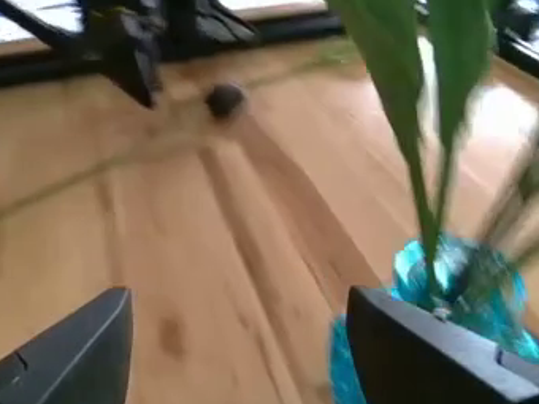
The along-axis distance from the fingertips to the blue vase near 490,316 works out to 7 cm.
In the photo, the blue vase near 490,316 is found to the right of the gripper.
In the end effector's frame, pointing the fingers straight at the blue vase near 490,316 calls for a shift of 10 cm right and 4 cm down.
